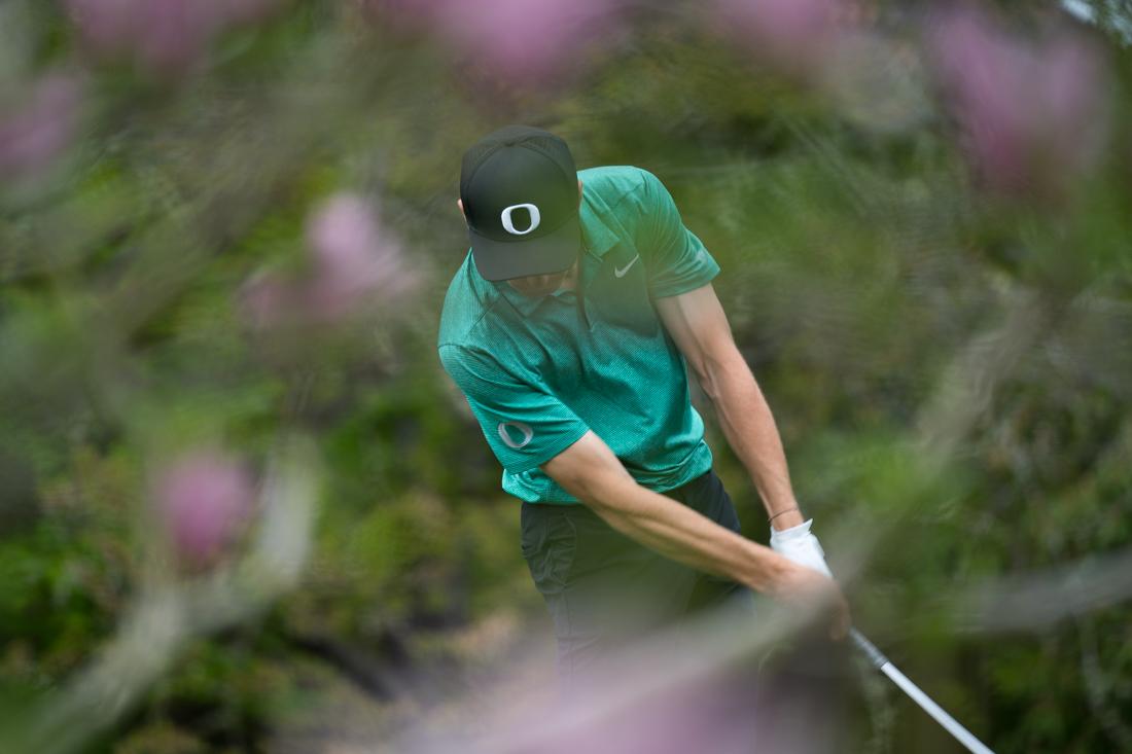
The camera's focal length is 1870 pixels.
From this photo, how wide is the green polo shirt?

0.54 metres.

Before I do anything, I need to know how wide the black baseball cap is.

0.16 metres.

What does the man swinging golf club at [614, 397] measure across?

0.41 metres.

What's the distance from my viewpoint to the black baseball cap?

2.67 metres.

